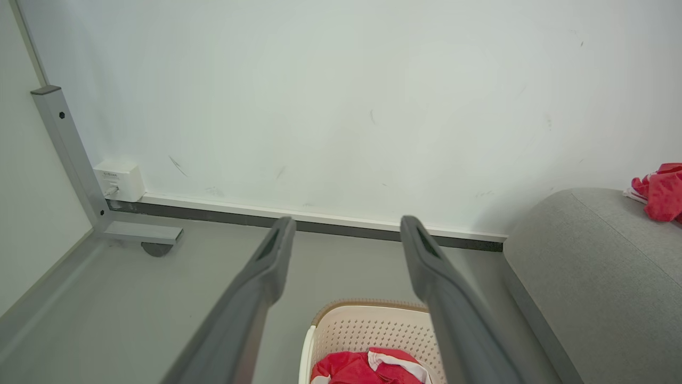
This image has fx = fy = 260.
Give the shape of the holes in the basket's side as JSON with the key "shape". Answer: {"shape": "round"}
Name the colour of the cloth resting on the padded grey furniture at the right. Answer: Red
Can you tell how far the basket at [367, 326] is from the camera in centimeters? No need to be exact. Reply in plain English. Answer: From the look of it, the basket at [367, 326] is 49 cm from the camera.
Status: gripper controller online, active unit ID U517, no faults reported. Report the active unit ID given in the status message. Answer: U517
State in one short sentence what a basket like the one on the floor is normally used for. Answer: It is used for holding and carrying things such as laundry.
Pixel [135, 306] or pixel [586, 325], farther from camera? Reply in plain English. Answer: Measured from the camera, the farther of pixel [135, 306] and pixel [586, 325] is pixel [135, 306].
